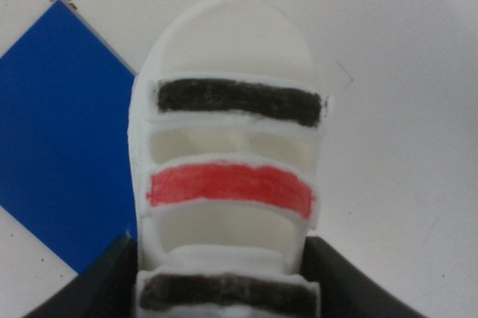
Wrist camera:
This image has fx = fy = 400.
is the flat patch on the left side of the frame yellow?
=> no, it's blue
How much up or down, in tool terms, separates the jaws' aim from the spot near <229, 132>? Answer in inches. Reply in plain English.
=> You need 1.8 in up.
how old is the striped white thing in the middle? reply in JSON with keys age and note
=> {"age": null, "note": "can't tell its age from the photo"}
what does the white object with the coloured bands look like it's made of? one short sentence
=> It looks like plastic or rubber, though the blur makes it hard to be sure.
